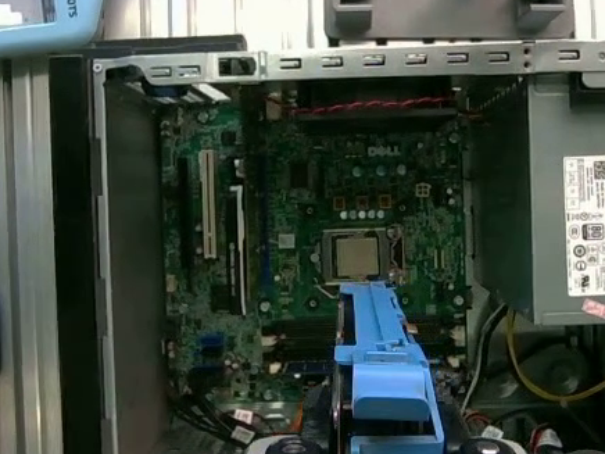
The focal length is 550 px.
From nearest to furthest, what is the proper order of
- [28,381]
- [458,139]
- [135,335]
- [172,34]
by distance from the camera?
[135,335] < [458,139] < [172,34] < [28,381]

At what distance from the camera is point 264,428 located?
0.417 meters

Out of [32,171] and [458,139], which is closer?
[458,139]

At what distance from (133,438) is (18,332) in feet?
0.650

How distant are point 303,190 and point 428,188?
100 millimetres

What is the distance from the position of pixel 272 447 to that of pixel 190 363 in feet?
1.193

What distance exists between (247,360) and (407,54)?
28.2 centimetres

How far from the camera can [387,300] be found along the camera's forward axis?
22.4 cm

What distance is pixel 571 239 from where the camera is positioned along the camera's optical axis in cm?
29.3

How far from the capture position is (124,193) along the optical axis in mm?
348

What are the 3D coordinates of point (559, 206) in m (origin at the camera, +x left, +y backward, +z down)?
(-0.142, -0.293, -0.011)

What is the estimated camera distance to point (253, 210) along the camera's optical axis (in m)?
0.394

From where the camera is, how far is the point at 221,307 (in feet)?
1.489

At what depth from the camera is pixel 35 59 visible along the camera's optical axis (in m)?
0.471

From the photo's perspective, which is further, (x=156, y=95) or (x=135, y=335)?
(x=135, y=335)

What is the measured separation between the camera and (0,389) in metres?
0.493

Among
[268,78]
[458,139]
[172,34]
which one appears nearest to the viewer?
[268,78]

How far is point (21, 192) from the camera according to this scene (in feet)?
1.572

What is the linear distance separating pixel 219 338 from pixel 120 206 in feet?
0.530

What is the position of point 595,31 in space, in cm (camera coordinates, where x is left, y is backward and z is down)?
(-24.6, -43.1, -16.4)

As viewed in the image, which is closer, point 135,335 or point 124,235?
point 124,235

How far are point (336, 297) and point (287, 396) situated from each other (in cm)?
8.9

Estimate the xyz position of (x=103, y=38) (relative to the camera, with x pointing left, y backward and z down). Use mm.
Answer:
(167, -464, -159)
